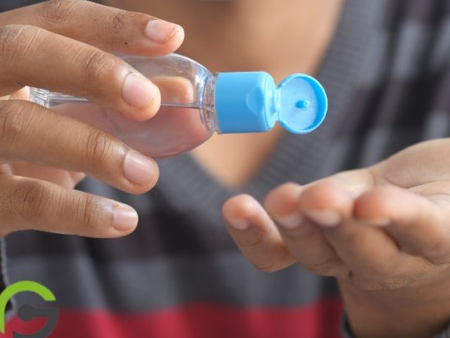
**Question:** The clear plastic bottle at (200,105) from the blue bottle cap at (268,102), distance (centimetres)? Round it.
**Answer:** It's about 3 cm.

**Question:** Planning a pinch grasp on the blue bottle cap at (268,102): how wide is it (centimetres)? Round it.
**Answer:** I'd say 2 cm.

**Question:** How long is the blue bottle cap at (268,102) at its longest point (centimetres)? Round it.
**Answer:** About 4 cm.

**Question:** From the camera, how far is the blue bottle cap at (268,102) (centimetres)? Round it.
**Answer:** About 43 cm.

